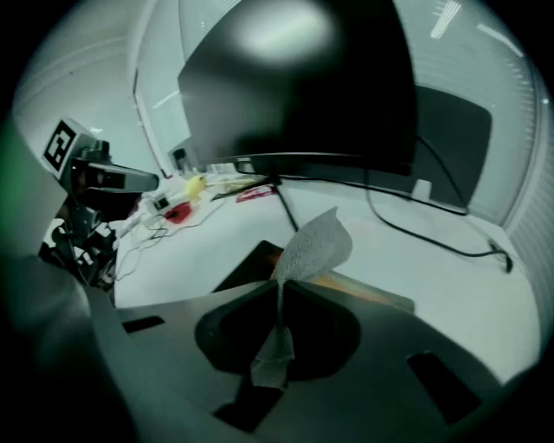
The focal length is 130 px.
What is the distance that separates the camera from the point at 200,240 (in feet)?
0.854

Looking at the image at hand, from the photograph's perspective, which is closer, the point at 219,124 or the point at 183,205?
the point at 219,124

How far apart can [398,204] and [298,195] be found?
0.244 meters

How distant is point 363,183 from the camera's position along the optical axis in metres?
0.306

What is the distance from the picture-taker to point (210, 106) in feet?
0.820

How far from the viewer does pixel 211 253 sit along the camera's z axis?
0.227 m

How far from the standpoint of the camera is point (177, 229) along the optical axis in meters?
0.315

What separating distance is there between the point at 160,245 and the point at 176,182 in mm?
484

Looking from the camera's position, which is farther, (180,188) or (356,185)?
(180,188)

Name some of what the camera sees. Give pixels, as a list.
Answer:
- monitor (299,87)
- grey cloth (316,247)

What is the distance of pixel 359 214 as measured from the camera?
0.238 metres

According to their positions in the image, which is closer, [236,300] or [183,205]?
[236,300]

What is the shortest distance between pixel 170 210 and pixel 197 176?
165 mm

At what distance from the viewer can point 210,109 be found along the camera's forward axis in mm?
255

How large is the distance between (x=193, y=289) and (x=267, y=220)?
0.611 ft

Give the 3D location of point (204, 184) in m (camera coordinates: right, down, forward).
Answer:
(-0.286, -0.130, 0.455)

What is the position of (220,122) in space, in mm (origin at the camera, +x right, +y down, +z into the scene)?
(-145, -237, 264)

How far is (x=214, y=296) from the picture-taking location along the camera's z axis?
70mm
